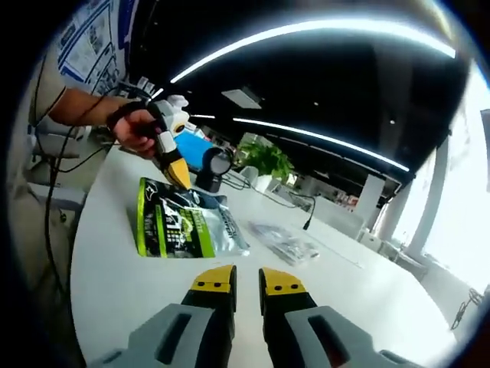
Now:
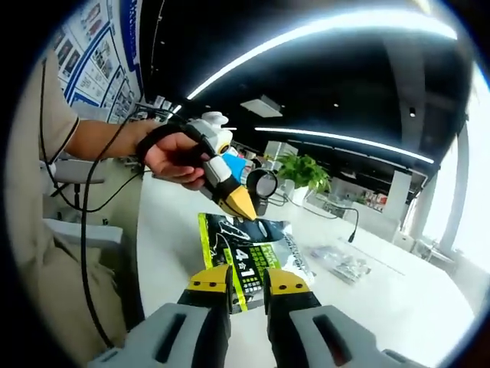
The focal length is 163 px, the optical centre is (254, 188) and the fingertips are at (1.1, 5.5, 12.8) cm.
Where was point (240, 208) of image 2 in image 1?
[176, 176]
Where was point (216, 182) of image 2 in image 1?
[161, 153]
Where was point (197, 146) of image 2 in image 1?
[154, 121]
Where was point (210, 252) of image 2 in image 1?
[143, 206]
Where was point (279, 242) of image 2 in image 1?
[211, 210]
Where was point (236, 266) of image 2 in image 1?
[163, 219]
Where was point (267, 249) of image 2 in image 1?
[197, 213]
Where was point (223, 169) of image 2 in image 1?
[169, 142]
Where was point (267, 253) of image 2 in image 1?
[196, 216]
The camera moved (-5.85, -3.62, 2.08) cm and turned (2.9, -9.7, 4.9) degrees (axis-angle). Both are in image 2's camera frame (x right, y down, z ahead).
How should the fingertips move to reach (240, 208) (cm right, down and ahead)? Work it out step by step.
Same point in image 1: (176, 176)
Lens distortion: too large to triangulate
Depth by eye: about 20.9 cm
Right of the camera = (x - centre x) * depth / focal length = (240 - 254) * 20.9 / 163 = -1.8 cm
Down from the camera = (y - centre y) * depth / focal length = (208 - 188) * 20.9 / 163 = 2.6 cm
From the fingertips = (right, down, depth) - fingertips = (-1.8, 2.6, 20.9) - (1.1, 5.5, 12.8) = (-2.9, -2.9, 8.1) cm
Between the fingers? no
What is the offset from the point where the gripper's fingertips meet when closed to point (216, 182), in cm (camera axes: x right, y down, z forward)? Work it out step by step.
Same point in image 1: (161, 153)
Lens distortion: too large to triangulate
Depth by eye: about 20.9 cm
Right of the camera = (x - centre x) * depth / focal length = (216 - 254) * 20.9 / 163 = -4.9 cm
Down from the camera = (y - centre y) * depth / focal length = (182 - 188) * 20.9 / 163 = -0.8 cm
From the fingertips = (right, down, depth) - fingertips = (-4.9, -0.8, 20.9) - (1.1, 5.5, 12.8) = (-6.0, -6.3, 8.1) cm
Between the fingers? no
